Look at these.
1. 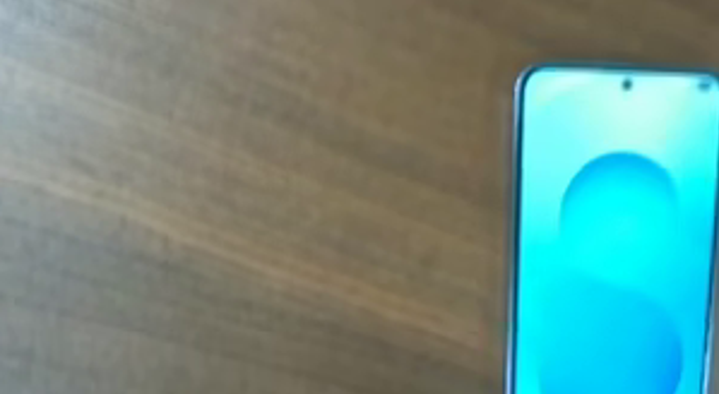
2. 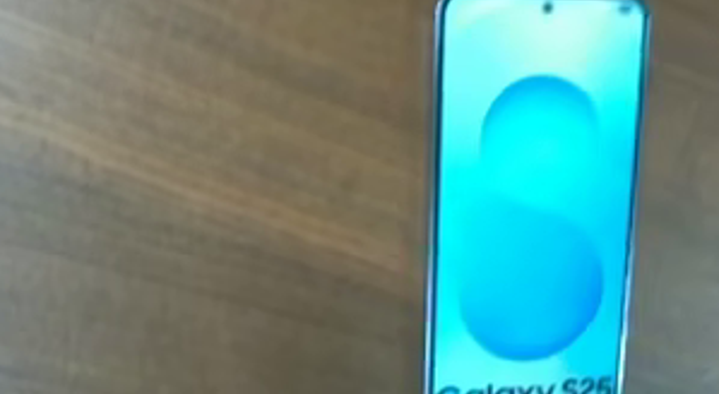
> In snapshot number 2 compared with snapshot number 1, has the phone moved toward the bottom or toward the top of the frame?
toward the top
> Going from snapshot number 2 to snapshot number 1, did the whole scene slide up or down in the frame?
down
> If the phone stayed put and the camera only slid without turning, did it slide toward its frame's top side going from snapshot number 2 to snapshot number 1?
yes
